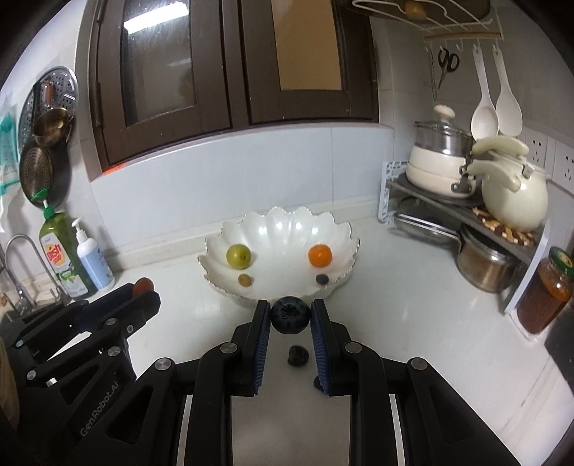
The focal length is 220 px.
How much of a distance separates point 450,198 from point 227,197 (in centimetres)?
47.5

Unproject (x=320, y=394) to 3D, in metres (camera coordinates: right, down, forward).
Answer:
(0.036, 0.179, 0.222)

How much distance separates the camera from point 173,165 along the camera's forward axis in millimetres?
402

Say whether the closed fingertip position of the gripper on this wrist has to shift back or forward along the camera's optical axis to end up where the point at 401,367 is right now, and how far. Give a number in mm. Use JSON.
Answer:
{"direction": "back", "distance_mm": 62}

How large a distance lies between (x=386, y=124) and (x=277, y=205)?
380 millimetres

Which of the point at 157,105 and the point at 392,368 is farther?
the point at 157,105

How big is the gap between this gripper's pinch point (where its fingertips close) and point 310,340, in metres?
0.193

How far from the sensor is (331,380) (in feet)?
0.219

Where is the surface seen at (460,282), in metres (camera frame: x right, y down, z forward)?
(0.337, 0.072, 0.339)

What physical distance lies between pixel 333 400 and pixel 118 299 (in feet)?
0.804

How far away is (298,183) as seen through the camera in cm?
50.2

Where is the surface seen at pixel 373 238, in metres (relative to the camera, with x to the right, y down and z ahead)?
(0.198, -0.017, 0.497)

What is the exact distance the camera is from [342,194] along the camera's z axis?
1.789ft

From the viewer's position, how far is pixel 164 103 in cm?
37.9

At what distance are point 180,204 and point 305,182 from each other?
292mm

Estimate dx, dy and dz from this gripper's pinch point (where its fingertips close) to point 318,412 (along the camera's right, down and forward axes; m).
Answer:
(0.031, 0.156, 0.073)

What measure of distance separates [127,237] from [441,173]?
2.360ft

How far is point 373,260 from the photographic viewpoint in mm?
429

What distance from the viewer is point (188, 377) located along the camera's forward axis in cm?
6.4

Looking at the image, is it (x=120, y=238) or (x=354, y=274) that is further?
(x=120, y=238)

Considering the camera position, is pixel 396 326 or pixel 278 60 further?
pixel 278 60

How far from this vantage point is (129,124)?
1.219 feet

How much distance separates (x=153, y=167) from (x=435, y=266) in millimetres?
634

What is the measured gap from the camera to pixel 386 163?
44.9cm

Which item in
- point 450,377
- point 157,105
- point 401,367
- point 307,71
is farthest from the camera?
point 307,71

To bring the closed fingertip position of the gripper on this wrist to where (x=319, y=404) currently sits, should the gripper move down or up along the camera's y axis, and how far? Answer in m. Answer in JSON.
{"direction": "down", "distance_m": 0.150}

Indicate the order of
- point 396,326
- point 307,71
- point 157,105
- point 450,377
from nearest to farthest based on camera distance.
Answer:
point 450,377
point 396,326
point 157,105
point 307,71
